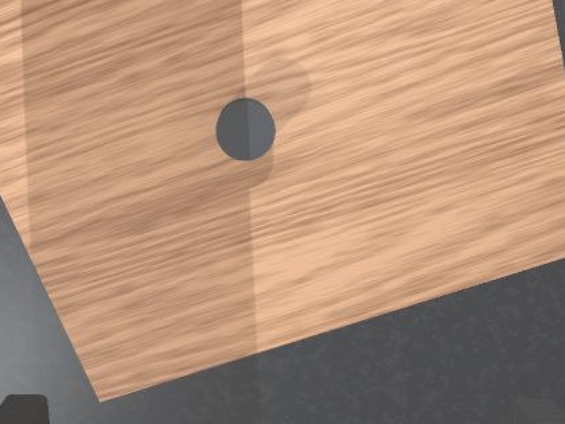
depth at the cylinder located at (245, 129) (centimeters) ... 33.1
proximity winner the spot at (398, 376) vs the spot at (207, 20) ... spot at (207, 20)
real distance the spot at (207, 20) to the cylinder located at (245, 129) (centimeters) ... 7.5
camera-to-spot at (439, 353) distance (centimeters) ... 42.0
